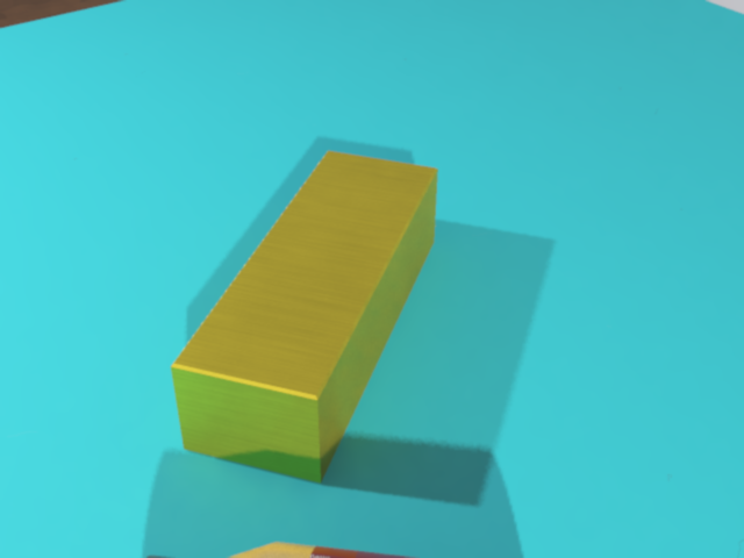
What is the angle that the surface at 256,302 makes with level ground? 0°
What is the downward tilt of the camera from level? 37°
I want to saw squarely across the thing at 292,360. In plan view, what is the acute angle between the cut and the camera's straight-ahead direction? 72°
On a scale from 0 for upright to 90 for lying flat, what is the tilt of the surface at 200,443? 0°
